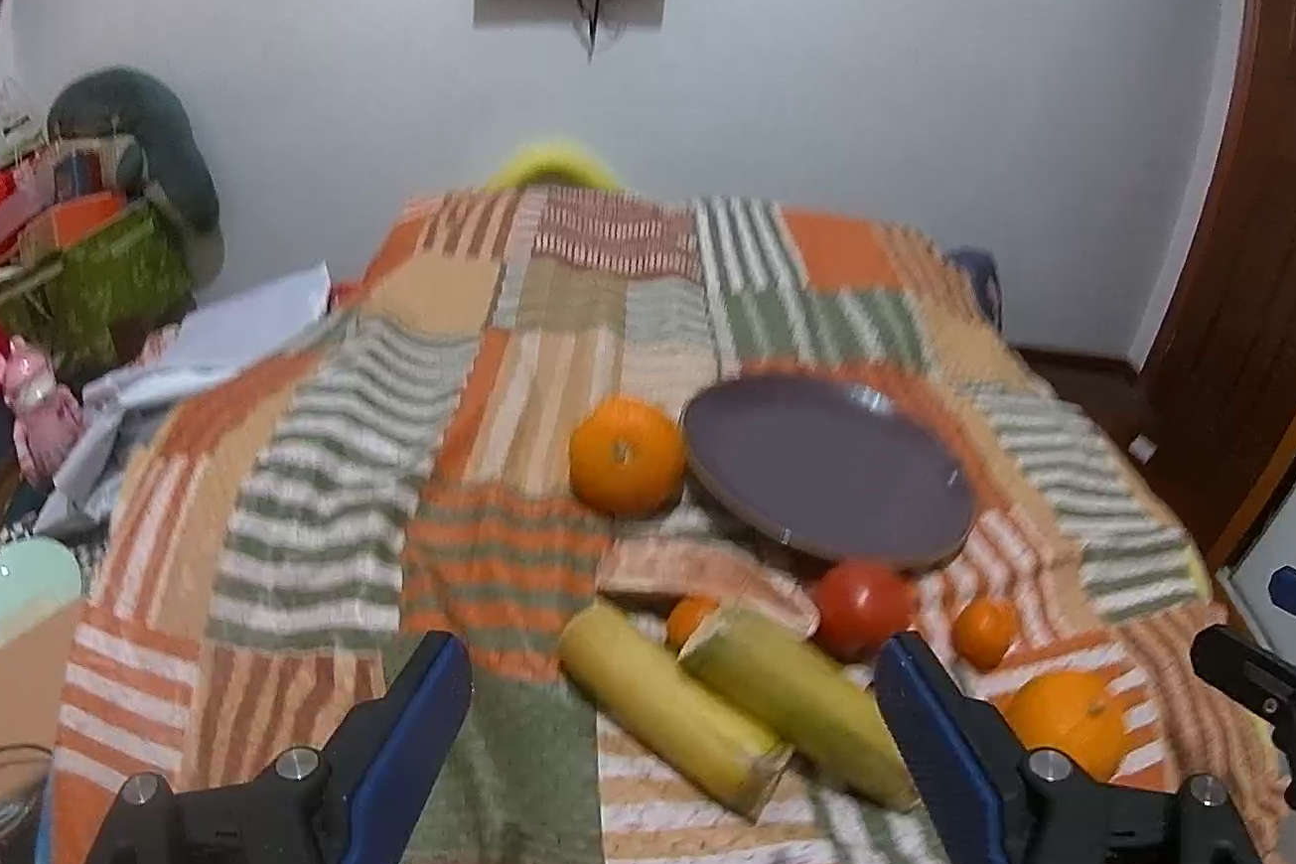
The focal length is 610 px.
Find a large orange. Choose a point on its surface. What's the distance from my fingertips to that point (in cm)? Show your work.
Where the fingertips would meet: at (676, 636), depth ≈ 13.1 cm
Large orange: at (627, 449), depth ≈ 31.5 cm
Ahead = object depth − fingertip depth = 31.5 − 13.1 = 18.4 cm
Right of the fingertips ≈ -2.6 cm
Down from the fingertips ≈ -4.9 cm
Straight-line distance = √(ahead² + right² + down²) = √(18.4² + (-2.6)² + (-4.9)²) = 19.2 cm
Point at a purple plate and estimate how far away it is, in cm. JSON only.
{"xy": [825, 467], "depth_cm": 37.8}
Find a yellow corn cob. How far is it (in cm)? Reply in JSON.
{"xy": [715, 745], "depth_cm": 20.7}
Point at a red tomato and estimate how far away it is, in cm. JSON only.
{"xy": [864, 601], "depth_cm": 26.0}
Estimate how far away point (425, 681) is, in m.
0.087
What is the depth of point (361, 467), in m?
0.320
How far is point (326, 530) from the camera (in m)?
0.283
